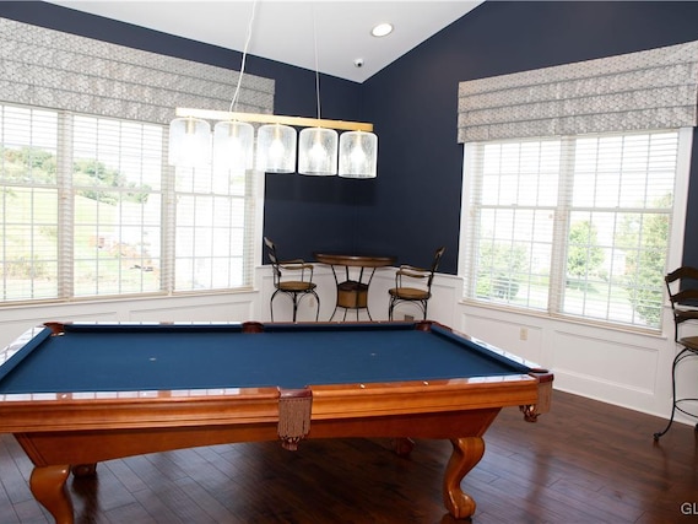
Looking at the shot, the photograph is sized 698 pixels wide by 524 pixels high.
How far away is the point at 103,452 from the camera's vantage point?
195 cm

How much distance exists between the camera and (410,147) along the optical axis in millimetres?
5727

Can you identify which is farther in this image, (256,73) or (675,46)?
(256,73)

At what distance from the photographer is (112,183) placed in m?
4.53

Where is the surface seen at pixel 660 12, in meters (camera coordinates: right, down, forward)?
(2.31, -1.85, 3.97)

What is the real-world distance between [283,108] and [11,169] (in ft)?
8.71

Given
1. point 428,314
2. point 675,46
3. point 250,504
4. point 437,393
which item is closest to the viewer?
point 437,393

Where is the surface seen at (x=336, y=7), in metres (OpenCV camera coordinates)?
(-0.11, -2.26, 4.66)

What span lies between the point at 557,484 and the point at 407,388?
55.9 inches

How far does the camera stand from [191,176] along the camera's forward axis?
502cm

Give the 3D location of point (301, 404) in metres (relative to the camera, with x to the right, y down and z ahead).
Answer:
(-0.17, 0.51, 1.89)

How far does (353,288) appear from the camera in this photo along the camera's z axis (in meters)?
5.83

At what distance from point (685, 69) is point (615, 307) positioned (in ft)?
6.02

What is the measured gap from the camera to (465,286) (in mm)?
5247

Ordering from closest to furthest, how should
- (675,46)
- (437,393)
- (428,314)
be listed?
(437,393) < (675,46) < (428,314)

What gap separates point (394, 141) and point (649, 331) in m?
3.16

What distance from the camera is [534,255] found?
15.9 feet

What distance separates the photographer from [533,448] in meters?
3.34

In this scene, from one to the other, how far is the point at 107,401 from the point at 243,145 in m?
1.33

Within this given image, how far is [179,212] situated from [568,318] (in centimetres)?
366

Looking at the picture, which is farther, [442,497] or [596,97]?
[596,97]

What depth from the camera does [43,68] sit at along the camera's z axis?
13.2 feet
